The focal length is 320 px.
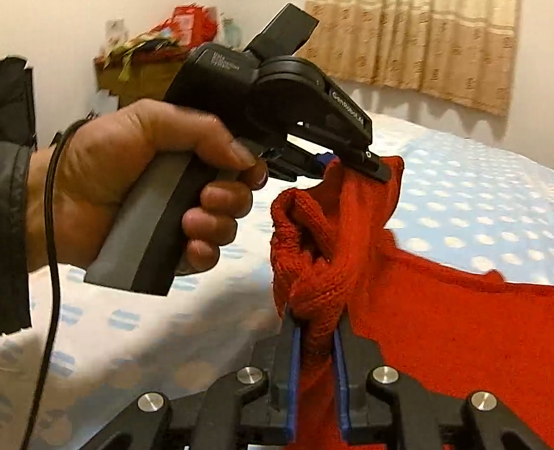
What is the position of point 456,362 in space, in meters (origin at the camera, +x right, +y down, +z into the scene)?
(0.137, 0.108, 0.206)

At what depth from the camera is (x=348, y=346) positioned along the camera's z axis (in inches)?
3.49

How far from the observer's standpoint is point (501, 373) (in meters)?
0.189

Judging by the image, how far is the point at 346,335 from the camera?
9.4cm

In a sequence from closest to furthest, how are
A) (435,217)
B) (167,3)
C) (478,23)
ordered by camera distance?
(435,217) → (478,23) → (167,3)

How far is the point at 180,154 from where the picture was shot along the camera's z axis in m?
0.156

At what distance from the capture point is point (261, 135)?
176 millimetres

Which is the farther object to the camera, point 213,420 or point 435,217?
point 435,217

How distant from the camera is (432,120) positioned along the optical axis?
1.867 m

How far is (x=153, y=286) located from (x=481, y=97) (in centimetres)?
209.7

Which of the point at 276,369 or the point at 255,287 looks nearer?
the point at 276,369

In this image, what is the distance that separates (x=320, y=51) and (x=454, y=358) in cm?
226.5

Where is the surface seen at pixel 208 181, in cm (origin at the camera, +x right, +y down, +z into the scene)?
(-3.6, -2.2, 16.4)

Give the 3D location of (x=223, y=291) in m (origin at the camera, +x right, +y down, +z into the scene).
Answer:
(-0.049, 0.060, 0.288)

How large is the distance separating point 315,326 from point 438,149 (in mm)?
872

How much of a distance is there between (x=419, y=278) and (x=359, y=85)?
6.799 ft

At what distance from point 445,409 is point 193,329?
0.712ft

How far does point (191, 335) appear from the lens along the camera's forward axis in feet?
0.784

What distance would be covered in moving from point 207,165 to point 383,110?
2149mm

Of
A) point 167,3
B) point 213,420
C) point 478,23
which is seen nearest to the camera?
point 213,420

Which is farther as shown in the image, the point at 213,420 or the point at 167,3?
the point at 167,3

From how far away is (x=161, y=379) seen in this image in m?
0.200

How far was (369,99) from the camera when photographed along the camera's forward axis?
80.81 inches
